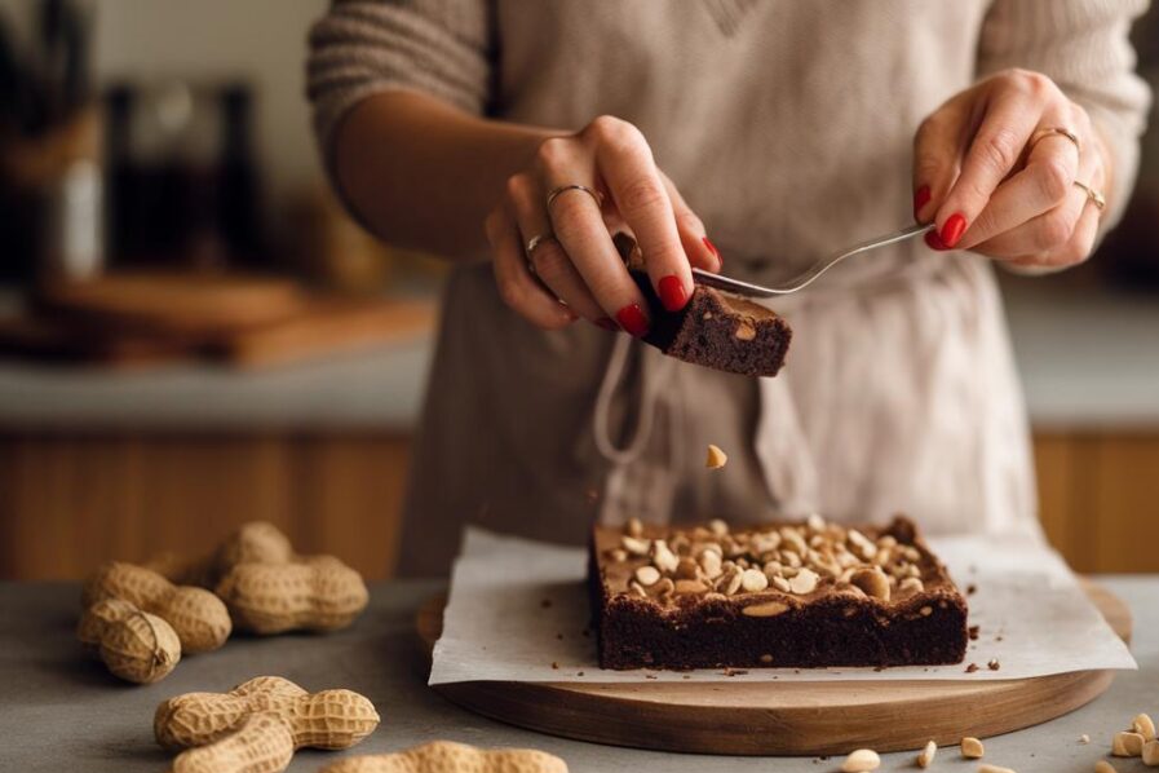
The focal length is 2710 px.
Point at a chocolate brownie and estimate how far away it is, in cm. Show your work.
Location: (774, 597)
Edges: (591, 591), (967, 604)
Apparent span = √((967 - 591)² + (604 - 591)²) = 376 px
True span ≈ 16.8 cm
Distance from the camera = focal length · true span / apparent span = 2710 · 16.8 / 376 = 121.1 cm
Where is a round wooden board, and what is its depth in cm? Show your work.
Location: (782, 706)
Edges: (434, 688), (1110, 681)
Apparent span = √((1110 - 434)² + (688 - 681)²) = 676 px
True span ≈ 28.8 cm
Distance from the camera = focal length · true span / apparent span = 2710 · 28.8 / 676 = 115.5 cm
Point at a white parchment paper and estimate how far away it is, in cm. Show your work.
Location: (553, 615)
Edges: (448, 615), (1124, 646)
Apparent span = √((1124 - 448)² + (646 - 615)²) = 677 px
True span ≈ 32.0 cm
Distance from the camera = focal length · true span / apparent span = 2710 · 32.0 / 677 = 128.1 cm
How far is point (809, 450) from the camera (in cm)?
150.3
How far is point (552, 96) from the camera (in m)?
1.438
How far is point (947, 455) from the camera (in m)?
1.541
